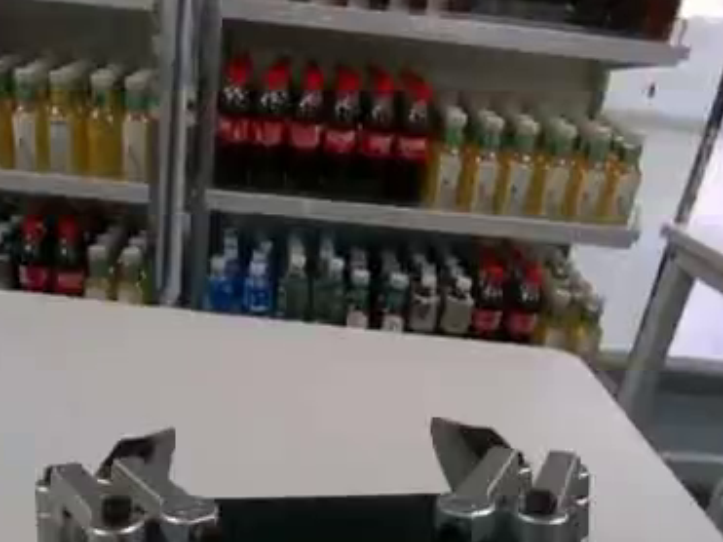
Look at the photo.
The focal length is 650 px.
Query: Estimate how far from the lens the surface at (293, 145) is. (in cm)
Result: about 129cm
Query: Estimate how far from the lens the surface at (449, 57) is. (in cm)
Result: about 156cm
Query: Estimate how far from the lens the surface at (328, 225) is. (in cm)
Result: about 155cm
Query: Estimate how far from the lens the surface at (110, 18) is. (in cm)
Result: about 143cm
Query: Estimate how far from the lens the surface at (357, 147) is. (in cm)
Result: about 130cm
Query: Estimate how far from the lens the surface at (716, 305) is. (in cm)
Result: about 226cm
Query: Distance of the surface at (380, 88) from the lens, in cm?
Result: about 130cm
